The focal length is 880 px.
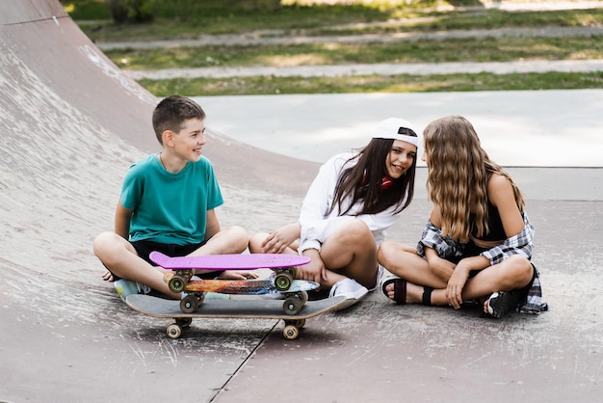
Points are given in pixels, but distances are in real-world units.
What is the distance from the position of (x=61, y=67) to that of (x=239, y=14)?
19.2 meters

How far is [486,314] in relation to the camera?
3.81 metres

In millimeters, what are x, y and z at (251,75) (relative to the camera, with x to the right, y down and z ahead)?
(-756, -1915, 13391)

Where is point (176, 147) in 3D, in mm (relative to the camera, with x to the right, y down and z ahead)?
(-554, -242, 3900)

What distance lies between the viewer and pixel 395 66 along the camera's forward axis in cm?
1391

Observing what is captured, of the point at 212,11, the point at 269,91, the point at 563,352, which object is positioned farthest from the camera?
the point at 212,11

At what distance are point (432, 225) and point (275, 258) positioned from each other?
81cm

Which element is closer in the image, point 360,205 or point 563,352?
point 563,352

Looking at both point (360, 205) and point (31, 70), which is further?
point (31, 70)

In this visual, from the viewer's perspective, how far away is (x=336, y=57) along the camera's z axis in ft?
49.7

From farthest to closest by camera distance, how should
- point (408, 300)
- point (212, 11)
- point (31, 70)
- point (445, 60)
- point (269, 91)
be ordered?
point (212, 11), point (445, 60), point (269, 91), point (31, 70), point (408, 300)

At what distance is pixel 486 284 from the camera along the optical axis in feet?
12.2

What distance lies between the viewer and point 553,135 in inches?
306

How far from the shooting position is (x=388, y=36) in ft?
60.1

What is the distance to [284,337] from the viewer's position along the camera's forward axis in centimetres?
357

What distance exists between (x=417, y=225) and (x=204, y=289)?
217 centimetres

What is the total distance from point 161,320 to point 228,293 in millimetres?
391

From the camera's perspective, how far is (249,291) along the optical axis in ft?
11.7

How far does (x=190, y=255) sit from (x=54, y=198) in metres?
1.51

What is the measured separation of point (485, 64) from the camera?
1369 centimetres

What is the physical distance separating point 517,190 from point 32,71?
4065 millimetres

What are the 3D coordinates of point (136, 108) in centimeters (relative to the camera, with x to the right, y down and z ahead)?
(-136, -77, 726)
